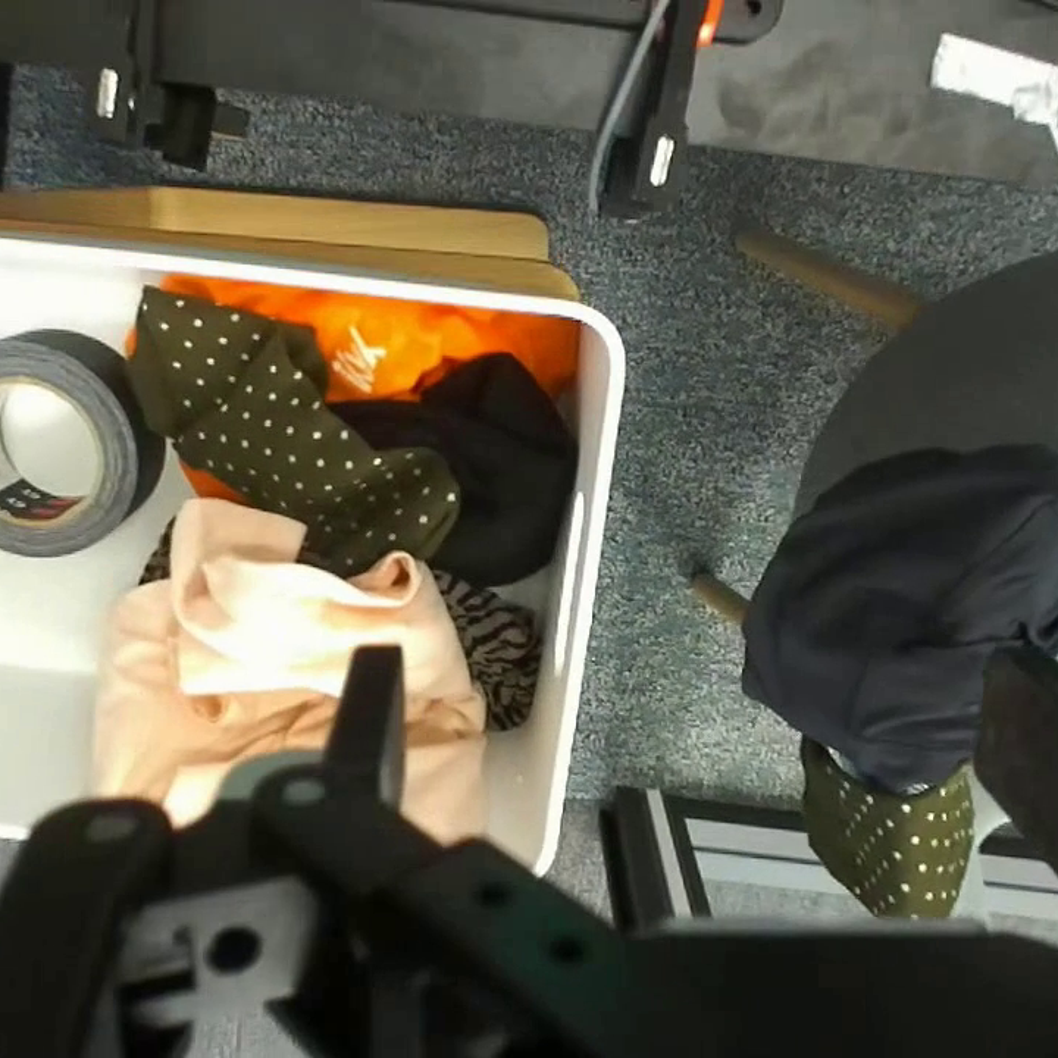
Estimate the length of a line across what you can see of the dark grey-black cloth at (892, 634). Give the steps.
Physical span: about 18.1 cm
Endpoints: (817, 742), (1026, 445)
Span in pixels = sqrt((1026 - 817)^2 + (742 - 445)^2) = 363 px
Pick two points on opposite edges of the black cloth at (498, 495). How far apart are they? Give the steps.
Physical span: about 12.1 cm
Endpoints: (429, 388), (544, 566)
Span in pixels = sqrt((544 - 429)^2 + (566 - 388)^2) = 212 px
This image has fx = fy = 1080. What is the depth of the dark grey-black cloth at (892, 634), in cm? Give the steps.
Depth = focal length * physical span / span in pixels = 1080 * 18.1 / 363 = 53.9 cm
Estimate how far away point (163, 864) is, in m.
0.10
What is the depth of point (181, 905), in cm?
10.8
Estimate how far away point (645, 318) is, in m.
1.25
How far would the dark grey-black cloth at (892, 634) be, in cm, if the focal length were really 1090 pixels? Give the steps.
Depth = focal length * physical span / span in pixels = 1090 * 18.1 / 363 = 54.3 cm
